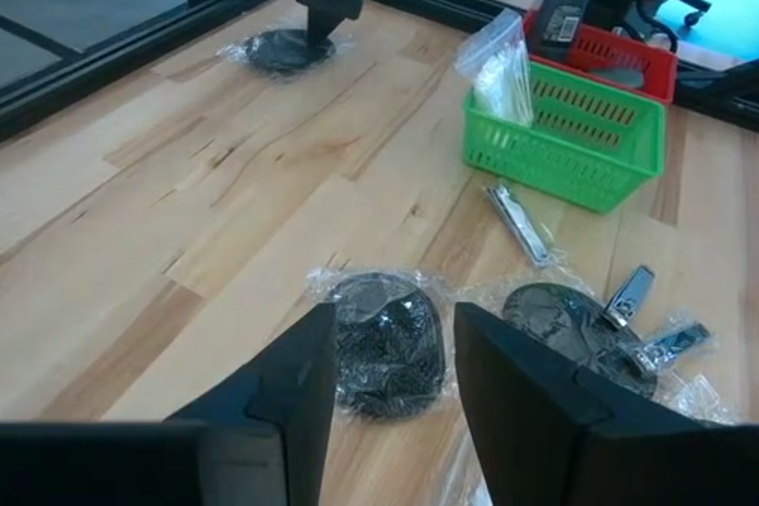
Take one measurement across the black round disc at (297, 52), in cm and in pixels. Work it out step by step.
Physical span: about 9.1 cm
Endpoints: (245, 52), (332, 52)
Span in the image = 332 - 245 = 87 px
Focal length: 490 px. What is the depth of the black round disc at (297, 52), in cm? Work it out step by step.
Depth = focal length * physical span / span in the image = 490 * 9.1 / 87 = 51.3 cm
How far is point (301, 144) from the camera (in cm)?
41.0
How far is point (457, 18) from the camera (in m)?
0.589
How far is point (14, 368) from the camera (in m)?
0.257
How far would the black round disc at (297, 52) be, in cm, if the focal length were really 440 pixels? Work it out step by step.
Depth = focal length * physical span / span in the image = 440 * 9.1 / 87 = 46.0 cm
